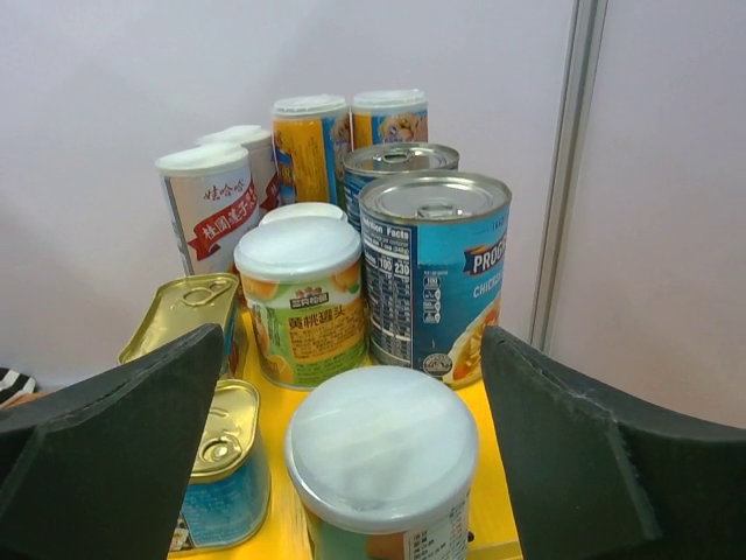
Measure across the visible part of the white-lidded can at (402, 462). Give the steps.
Actual size: about 6.3 cm
Endpoints: (287, 462), (477, 462)
Size in the image = 477 - 287 = 190 px
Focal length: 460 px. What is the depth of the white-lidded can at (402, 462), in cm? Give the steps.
Depth = focal length * actual size / size in the image = 460 * 6.3 / 190 = 15.3 cm
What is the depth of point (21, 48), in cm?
58.8
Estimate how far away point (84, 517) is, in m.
0.078
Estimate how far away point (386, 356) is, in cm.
27.6
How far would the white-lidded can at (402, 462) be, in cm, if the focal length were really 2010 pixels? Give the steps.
Depth = focal length * actual size / size in the image = 2010 * 6.3 / 190 = 66.6 cm
